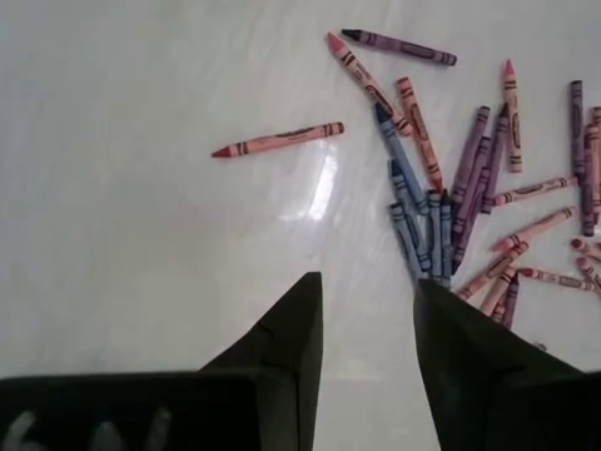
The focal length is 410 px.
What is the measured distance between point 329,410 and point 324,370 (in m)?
0.033

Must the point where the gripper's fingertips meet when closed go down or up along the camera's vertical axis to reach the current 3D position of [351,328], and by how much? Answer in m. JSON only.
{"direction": "down", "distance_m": 0.060}

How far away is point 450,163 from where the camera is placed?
12.41 inches

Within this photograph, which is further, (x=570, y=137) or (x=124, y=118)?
(x=570, y=137)

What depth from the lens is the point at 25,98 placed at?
0.244m

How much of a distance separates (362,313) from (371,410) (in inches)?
3.22

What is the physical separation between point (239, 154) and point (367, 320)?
0.513ft

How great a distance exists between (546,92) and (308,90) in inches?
8.42

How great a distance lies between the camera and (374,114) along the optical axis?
0.298 metres

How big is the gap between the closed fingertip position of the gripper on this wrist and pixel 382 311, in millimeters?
215

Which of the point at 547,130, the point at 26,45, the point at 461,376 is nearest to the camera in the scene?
the point at 461,376

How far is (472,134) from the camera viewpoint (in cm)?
31.7

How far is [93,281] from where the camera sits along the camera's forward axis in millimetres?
260

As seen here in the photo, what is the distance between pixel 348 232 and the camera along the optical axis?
0.984ft

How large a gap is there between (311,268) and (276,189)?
63 mm

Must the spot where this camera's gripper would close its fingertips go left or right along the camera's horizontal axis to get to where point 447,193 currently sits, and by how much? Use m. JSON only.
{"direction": "right", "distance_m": 0.098}

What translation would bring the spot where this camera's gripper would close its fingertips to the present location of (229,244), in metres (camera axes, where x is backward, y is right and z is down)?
(-0.171, -0.067, -0.006)

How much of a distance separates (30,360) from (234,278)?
0.426ft

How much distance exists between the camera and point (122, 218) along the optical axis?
26.2cm

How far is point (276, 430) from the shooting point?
0.048m

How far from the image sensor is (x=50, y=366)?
25.9 cm

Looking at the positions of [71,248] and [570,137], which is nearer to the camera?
[71,248]

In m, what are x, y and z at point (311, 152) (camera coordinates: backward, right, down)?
(-0.288, 0.008, -0.052)

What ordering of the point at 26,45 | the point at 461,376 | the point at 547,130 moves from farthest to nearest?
the point at 547,130 → the point at 26,45 → the point at 461,376

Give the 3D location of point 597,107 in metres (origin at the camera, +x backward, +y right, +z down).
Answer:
(-0.345, 0.271, -0.108)

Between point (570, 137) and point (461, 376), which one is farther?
point (570, 137)

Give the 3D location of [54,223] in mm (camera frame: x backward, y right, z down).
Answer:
(-253, -148, -1)
